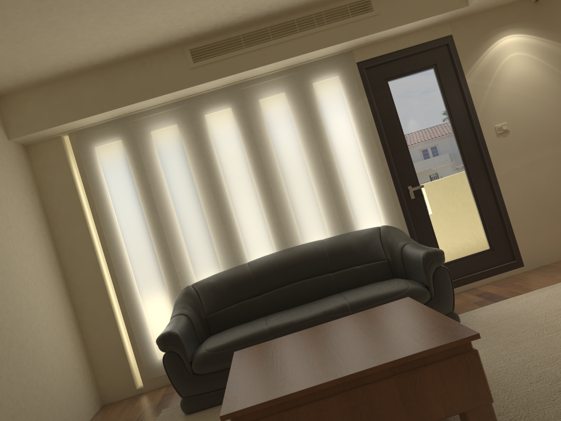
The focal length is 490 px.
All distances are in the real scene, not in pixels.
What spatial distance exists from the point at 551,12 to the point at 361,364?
4489 mm

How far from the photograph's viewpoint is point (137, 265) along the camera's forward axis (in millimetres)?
4670

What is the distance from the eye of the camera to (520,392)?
2.50m

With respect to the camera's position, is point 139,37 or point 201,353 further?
point 139,37

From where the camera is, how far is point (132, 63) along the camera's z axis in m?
4.43

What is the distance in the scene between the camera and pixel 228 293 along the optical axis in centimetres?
428

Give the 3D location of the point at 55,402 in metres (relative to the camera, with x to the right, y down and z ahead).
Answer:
(-1.77, 1.51, 3.82)

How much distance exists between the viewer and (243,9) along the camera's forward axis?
411 centimetres

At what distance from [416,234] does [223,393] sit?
240 centimetres

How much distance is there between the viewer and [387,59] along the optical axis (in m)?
4.82

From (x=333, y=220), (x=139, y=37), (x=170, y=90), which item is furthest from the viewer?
(x=333, y=220)

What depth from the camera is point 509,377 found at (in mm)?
2687

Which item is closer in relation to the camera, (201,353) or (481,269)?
(201,353)

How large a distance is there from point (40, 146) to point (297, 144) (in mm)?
2484

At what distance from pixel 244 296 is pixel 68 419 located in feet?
5.65

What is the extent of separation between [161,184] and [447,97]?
2954mm

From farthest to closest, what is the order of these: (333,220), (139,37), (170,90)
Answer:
(333,220) → (170,90) → (139,37)

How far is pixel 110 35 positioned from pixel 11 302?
86.4 inches

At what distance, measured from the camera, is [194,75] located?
175 inches

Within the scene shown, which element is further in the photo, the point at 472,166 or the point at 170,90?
the point at 472,166

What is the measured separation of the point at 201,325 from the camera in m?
4.23

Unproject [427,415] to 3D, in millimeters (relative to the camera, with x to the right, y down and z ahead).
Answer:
(647, 902, 2137)

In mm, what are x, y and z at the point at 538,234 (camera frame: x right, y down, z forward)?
(2564, 243, 4833)
